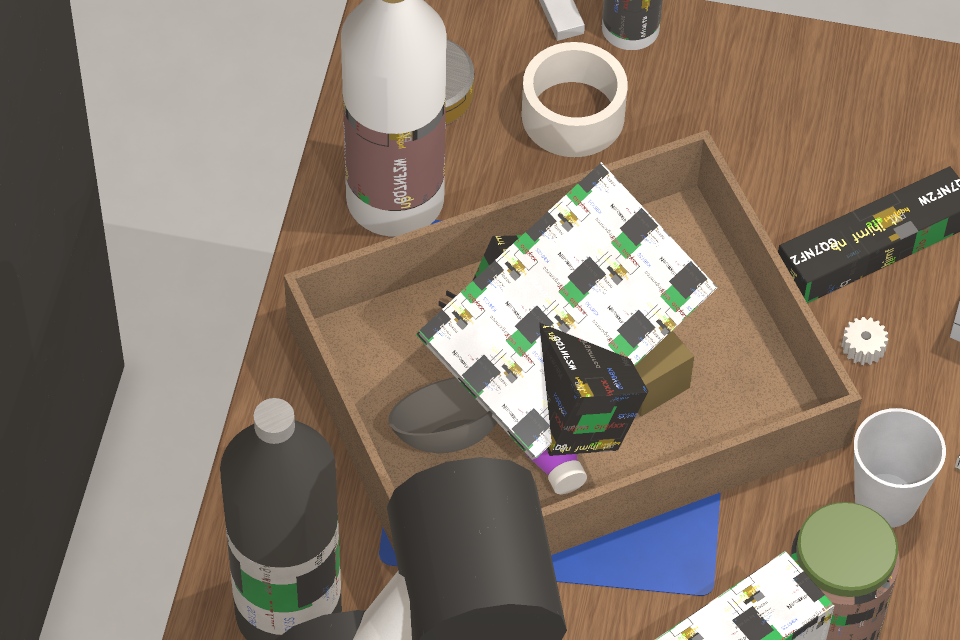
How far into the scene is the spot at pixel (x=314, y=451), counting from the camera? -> It's about 2.34 metres away.
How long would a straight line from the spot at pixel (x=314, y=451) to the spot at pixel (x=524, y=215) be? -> The distance is about 0.45 metres.
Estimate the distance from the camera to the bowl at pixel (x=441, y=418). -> About 2.65 metres.
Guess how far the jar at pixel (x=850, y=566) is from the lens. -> 2.43 metres.
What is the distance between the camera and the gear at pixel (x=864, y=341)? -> Depth: 2.69 metres.
